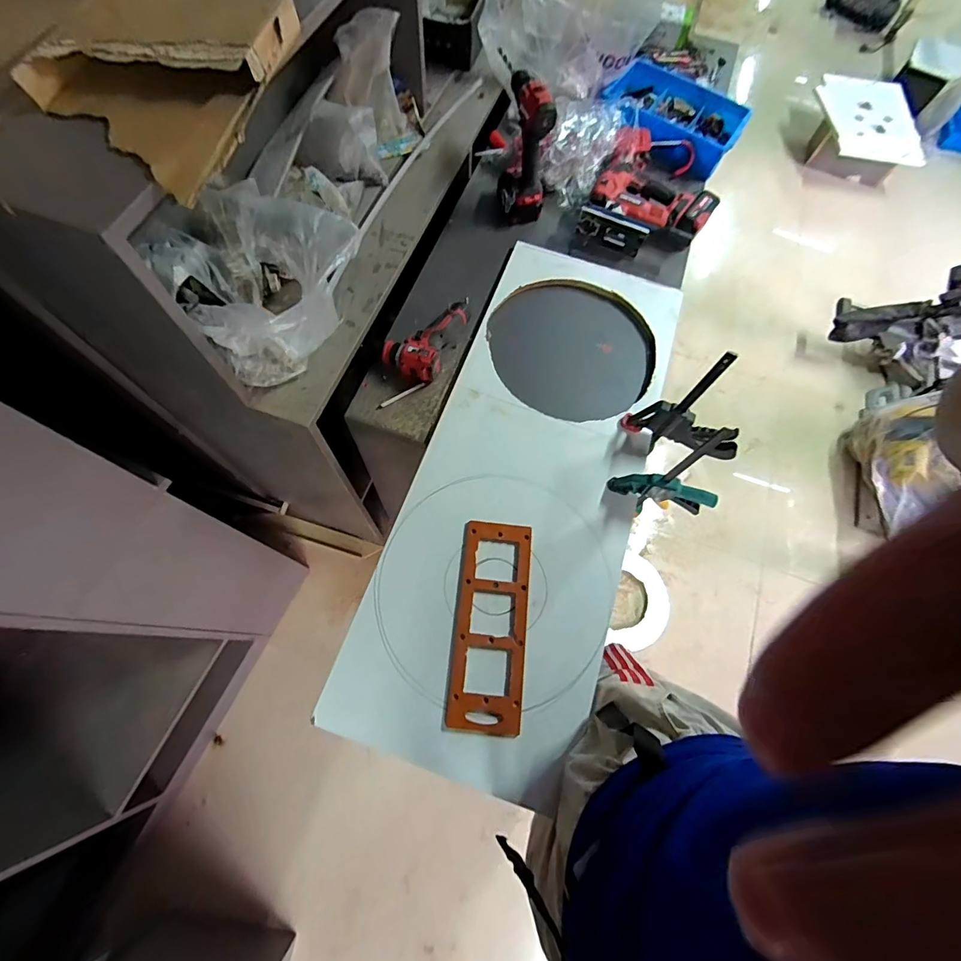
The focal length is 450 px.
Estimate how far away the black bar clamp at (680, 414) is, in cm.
76.9
